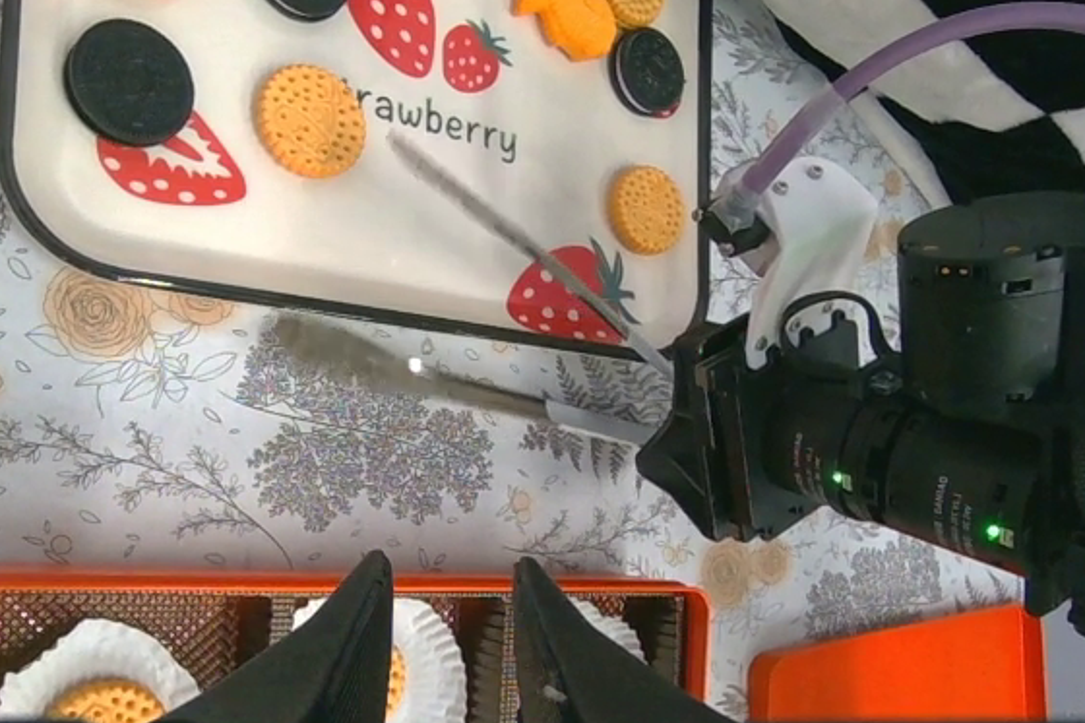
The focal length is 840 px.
Input: Going to the black cookie at (128, 84) after the orange-yellow cookie at (310, 123), would the gripper head right or left?
Output: left
Input: Which piece, right or left, would the black cookie at (128, 84) land in if the picture were sliced top to bottom at a point between the black cookie at (128, 84) and the orange-yellow cookie at (310, 123)?
Output: left
Input: Which side of the image centre is crowded by the strawberry-print tray at (186, 216), left or right?
Output: left
